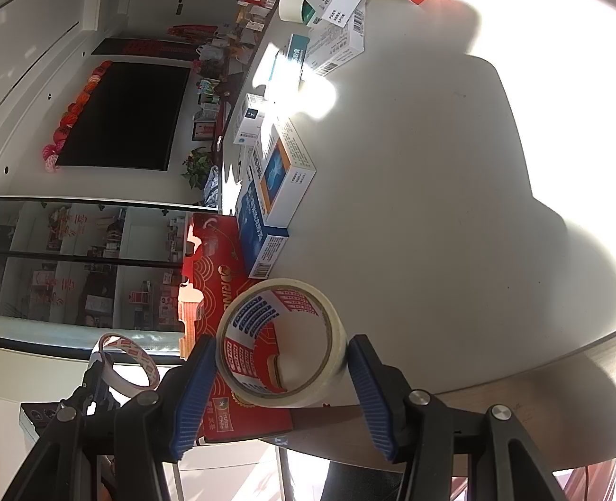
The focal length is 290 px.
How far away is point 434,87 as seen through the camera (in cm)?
14.5

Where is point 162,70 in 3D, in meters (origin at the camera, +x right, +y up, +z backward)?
(-1.651, 2.160, -2.663)

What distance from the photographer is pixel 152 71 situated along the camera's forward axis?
2571 mm

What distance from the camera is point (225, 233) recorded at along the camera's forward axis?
1.252ft

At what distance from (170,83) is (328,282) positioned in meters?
3.409

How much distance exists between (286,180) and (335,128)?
6.8 cm

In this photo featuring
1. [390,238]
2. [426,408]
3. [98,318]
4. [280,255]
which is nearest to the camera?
[426,408]

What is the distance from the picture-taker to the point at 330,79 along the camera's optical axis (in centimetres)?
25.4

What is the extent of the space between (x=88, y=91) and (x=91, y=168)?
112.2cm

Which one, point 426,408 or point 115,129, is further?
point 115,129

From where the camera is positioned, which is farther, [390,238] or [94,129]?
[94,129]

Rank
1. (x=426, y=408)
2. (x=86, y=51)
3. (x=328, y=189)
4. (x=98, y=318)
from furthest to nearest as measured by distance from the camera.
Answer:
(x=86, y=51)
(x=98, y=318)
(x=328, y=189)
(x=426, y=408)

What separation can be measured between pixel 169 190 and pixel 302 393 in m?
2.309

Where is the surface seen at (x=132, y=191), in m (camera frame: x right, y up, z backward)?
(-1.314, 0.461, -1.898)

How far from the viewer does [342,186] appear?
9.13 inches

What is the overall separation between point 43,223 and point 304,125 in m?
1.958

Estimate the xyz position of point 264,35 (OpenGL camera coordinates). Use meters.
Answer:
(-0.079, 0.456, -0.490)

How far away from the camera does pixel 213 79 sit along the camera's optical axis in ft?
9.265

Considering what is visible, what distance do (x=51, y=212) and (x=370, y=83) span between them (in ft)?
6.770

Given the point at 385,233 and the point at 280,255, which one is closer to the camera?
the point at 385,233

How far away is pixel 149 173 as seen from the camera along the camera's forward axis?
2040 mm

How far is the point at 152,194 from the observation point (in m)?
1.978

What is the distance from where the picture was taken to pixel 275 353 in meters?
0.309
